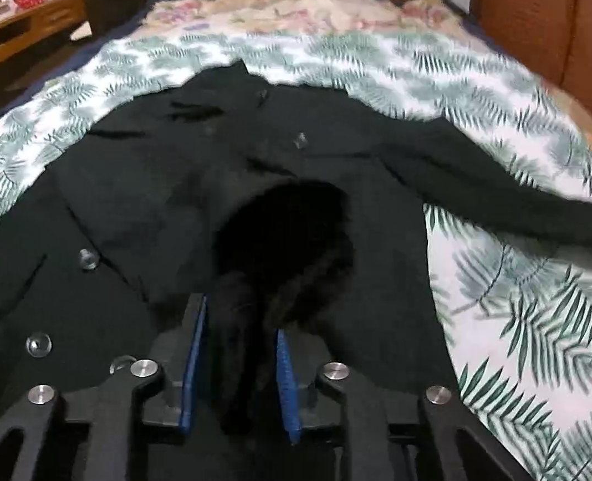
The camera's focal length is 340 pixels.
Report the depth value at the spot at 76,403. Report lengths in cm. 6.0 centimeters.
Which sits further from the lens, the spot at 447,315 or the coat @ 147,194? The coat @ 147,194.
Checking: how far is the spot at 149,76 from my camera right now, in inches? 25.1 inches.
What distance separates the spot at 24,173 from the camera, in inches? 15.2 inches.
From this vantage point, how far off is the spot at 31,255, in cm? 27.1 centimeters.
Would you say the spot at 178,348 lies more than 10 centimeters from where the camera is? No.
